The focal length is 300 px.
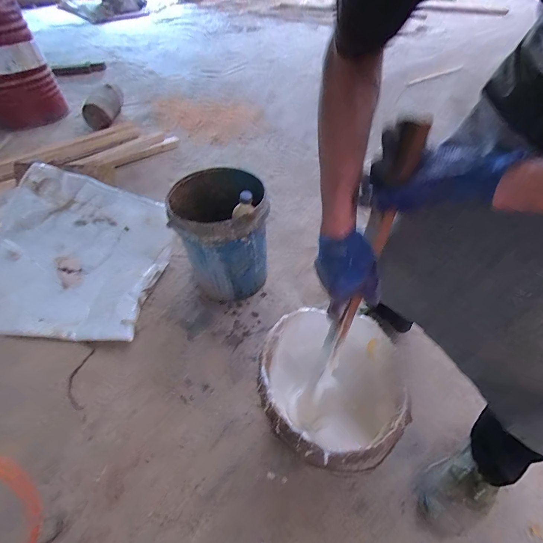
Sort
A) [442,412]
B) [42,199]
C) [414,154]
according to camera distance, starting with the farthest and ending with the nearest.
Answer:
[42,199]
[442,412]
[414,154]

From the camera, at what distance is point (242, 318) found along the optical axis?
1.06 meters

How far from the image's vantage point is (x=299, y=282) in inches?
46.00

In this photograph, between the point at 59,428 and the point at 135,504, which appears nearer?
the point at 135,504

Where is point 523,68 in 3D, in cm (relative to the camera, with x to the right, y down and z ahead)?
(36.4, -29.3, 42.6)

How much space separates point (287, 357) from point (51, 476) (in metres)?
0.67

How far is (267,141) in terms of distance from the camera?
7.220 ft

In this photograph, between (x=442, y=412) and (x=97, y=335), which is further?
(x=97, y=335)

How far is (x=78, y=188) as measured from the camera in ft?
3.91

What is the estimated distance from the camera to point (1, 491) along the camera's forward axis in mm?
711

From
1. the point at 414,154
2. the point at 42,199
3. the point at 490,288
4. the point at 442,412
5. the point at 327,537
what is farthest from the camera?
the point at 42,199

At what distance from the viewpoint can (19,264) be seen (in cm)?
112.0

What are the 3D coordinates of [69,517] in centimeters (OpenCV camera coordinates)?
(-47.8, 58.3, 69.9)

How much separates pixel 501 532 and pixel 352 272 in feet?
2.41

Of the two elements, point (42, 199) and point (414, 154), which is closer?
point (414, 154)

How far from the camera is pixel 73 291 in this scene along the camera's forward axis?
1.17m

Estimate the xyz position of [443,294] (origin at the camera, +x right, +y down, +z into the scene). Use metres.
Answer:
(0.321, 0.042, 0.550)

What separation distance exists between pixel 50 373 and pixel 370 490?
980mm

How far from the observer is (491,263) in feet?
1.54

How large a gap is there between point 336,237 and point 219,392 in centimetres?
67.9

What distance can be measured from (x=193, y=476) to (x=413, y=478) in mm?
541

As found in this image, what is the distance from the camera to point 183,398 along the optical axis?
0.88 meters
